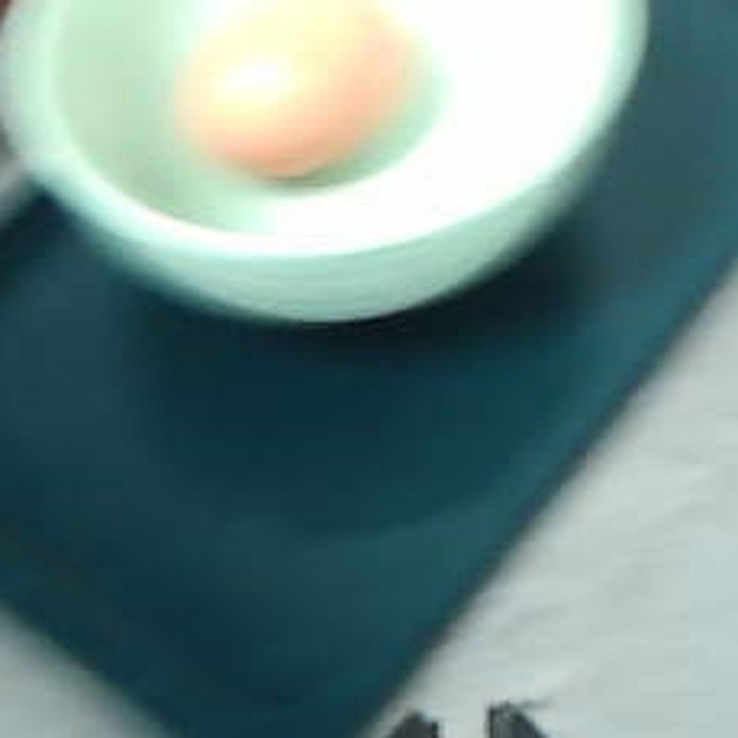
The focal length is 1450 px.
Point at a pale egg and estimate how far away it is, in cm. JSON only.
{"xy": [298, 75], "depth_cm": 34.1}
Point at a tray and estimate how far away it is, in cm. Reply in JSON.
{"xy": [243, 510], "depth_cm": 32.0}
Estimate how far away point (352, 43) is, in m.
0.345
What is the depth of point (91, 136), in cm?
33.2
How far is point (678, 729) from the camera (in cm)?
29.3
